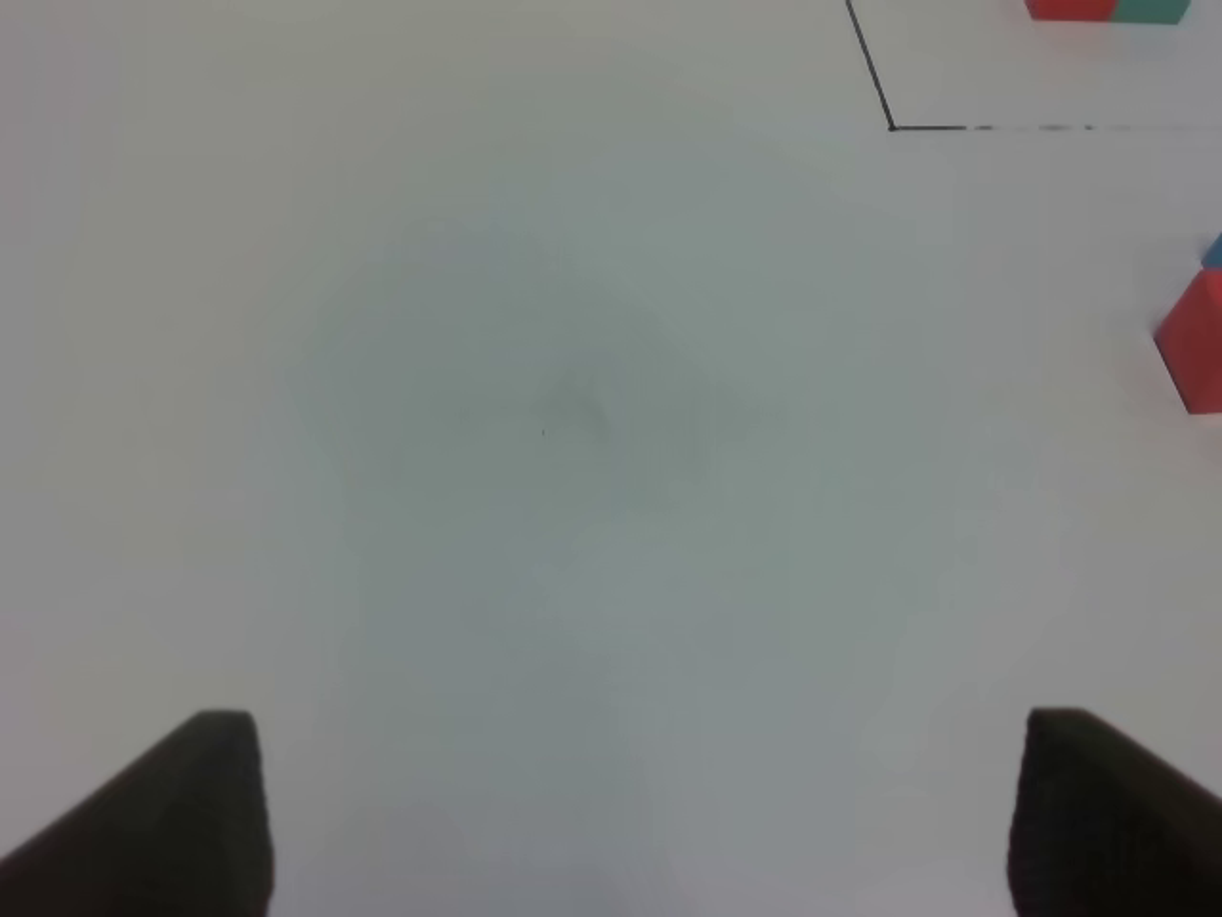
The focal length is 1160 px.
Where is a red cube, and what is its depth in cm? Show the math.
Location: (1190, 333)
Endpoints: (1188, 287), (1188, 409)
Span in the image = 409 - 287 = 122 px
Physical span ≈ 4.6 cm
Distance from the camera = focal length * physical span / span in the image = 1160 * 4.6 / 122 = 43.7 cm
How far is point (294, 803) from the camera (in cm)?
34.1
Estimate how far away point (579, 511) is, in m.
0.403
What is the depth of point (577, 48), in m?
0.540
